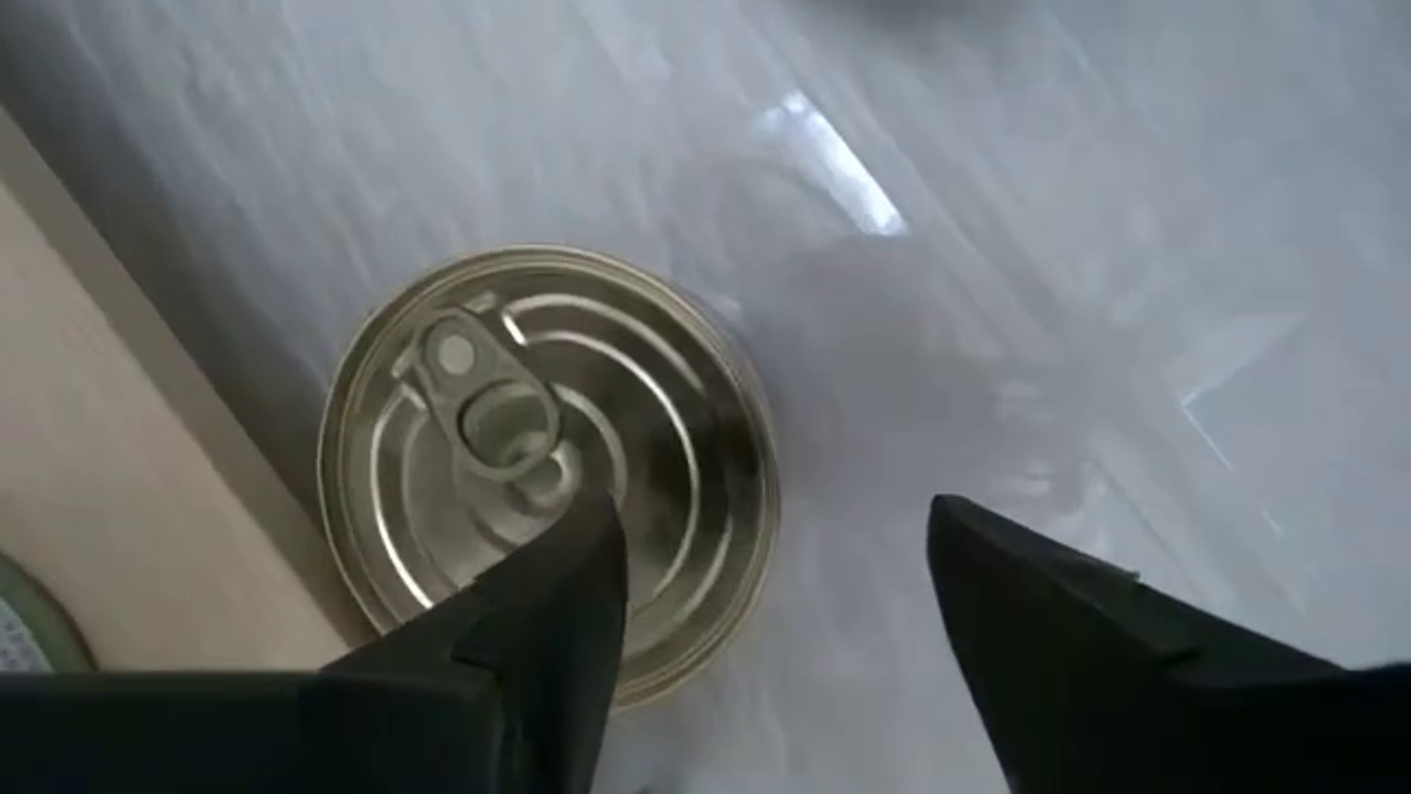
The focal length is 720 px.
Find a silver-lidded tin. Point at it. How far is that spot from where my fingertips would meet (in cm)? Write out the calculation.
Where the fingertips would meet: at (782, 522), depth ≈ 10.9 cm
Silver-lidded tin: at (541, 382), depth ≈ 11.6 cm
Forward = object depth - fingertip depth = 11.6 - 10.9 = 0.7 cm
Right of the fingertips ≈ -3.8 cm
Down from the fingertips ≈ -2.1 cm
Distance = sqrt(forward^2 + right^2 + down^2) = sqrt(0.7^2 + (-3.8)^2 + (-2.1)^2) = 4.4 cm
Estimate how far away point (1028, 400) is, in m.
0.153
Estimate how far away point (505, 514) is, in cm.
12.0
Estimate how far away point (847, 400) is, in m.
0.159
